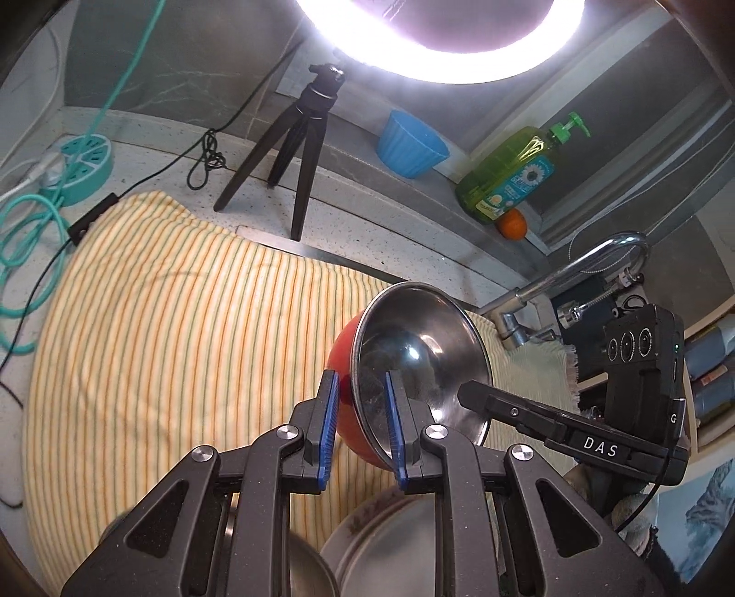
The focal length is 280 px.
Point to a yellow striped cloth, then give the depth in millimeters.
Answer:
(161, 331), 182 millimeters

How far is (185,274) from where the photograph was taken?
0.213 m

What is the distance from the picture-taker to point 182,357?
0.606 ft

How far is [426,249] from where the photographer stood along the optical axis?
493 mm

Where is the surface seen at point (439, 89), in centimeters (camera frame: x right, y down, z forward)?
(13.0, -36.6, 36.2)

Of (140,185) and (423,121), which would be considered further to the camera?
(423,121)

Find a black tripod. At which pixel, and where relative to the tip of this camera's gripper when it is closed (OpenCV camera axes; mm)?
[290, 150], offset (-83, -215, 155)

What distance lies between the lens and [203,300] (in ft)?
0.704

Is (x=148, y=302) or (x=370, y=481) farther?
(x=370, y=481)

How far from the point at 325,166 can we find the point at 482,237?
0.316 metres

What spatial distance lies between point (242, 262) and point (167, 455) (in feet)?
0.607

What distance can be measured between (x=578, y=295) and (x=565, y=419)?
2.337 ft

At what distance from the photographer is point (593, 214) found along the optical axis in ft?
1.789

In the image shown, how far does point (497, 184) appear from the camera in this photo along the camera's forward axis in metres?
0.401

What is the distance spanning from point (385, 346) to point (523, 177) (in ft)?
1.309

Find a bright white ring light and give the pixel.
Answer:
[441, 51]

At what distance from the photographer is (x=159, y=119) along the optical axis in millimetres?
243

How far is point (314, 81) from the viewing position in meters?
0.189

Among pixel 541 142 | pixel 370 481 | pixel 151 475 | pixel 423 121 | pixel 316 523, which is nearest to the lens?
pixel 151 475

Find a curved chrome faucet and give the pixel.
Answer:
(593,262)

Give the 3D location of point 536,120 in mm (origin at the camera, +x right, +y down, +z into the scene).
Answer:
(323, -343, 364)
